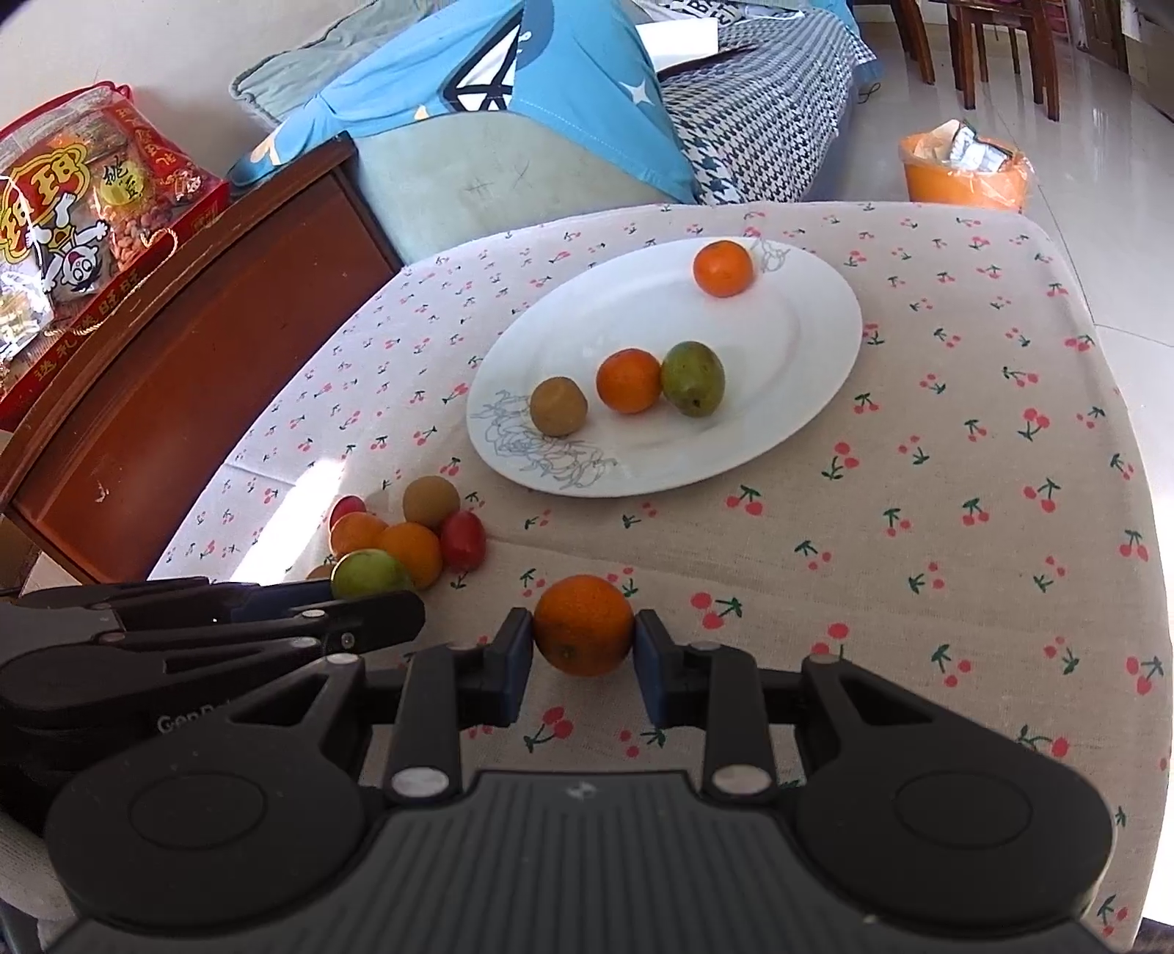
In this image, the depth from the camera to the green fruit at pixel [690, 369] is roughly 21.5 centimetres.
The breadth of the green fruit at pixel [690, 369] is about 2.7 centimetres.
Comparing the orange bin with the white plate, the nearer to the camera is the white plate.
